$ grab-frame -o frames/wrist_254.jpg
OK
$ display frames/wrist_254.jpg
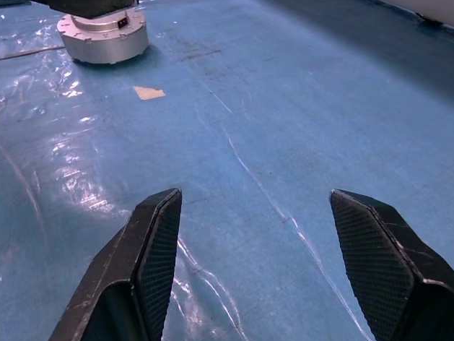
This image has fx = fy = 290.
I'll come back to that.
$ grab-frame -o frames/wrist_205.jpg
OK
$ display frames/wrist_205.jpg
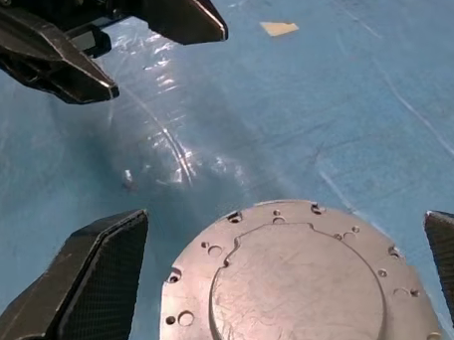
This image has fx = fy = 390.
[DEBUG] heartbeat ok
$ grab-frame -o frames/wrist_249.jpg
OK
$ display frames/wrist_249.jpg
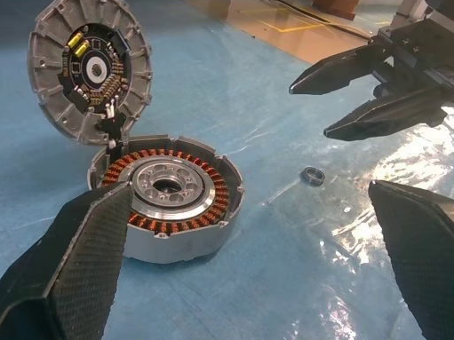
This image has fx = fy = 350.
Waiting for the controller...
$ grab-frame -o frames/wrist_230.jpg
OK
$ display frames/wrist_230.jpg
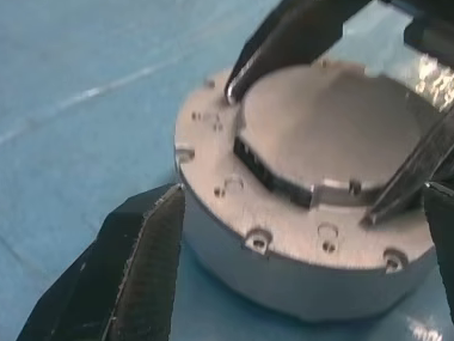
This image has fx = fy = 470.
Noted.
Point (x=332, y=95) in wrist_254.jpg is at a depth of 31.5cm.
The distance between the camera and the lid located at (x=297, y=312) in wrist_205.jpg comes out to 10.9cm.
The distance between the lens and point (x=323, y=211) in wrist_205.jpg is 14.2cm.
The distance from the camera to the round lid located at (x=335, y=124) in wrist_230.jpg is 14.6cm.
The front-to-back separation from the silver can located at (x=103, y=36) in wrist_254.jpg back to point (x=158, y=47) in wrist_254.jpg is 7.3cm.
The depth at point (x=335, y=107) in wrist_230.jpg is 15.2cm.
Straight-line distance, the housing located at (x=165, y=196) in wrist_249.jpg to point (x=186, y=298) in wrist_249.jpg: 6.1cm.
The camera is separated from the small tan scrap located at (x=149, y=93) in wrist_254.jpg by 29.9cm.
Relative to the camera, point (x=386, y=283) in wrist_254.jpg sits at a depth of 6.9cm.
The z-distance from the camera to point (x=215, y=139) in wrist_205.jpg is 26.1cm.
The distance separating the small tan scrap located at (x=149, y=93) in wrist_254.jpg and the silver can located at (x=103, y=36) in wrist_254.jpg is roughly 7.7cm.
